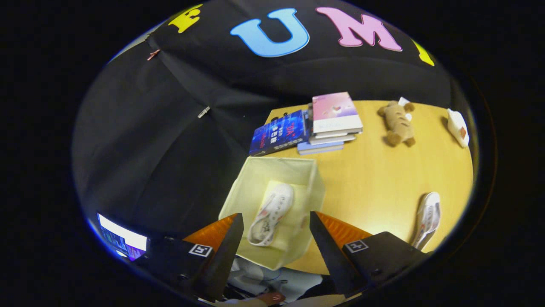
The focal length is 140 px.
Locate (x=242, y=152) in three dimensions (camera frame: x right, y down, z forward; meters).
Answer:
(-0.243, -0.049, 0.973)

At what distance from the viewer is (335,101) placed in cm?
47.5

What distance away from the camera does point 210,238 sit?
0.279 ft

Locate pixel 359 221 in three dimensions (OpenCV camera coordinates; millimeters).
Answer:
(225, 195, 292)

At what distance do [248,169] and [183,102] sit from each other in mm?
754

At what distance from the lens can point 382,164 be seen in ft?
1.14

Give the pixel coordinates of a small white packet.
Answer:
(457,127)

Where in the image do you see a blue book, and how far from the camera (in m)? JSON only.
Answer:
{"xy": [279, 132], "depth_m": 0.545}

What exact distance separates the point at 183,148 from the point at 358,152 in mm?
865

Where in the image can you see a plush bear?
[398,123]

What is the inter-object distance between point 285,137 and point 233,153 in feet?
1.75

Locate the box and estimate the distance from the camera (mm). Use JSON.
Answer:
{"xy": [272, 213], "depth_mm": 357}

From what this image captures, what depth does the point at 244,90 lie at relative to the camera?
0.73 meters

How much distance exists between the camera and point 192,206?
0.66 metres

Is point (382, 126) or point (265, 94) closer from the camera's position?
point (382, 126)

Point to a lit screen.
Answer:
(123, 241)

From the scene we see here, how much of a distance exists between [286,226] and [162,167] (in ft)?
2.34

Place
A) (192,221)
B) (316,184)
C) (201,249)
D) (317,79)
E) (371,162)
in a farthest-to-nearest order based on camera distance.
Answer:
(192,221)
(317,79)
(371,162)
(316,184)
(201,249)

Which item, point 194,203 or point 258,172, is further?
point 194,203

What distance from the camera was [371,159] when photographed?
37.9 cm

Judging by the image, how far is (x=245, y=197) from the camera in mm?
369

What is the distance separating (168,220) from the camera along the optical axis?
524mm
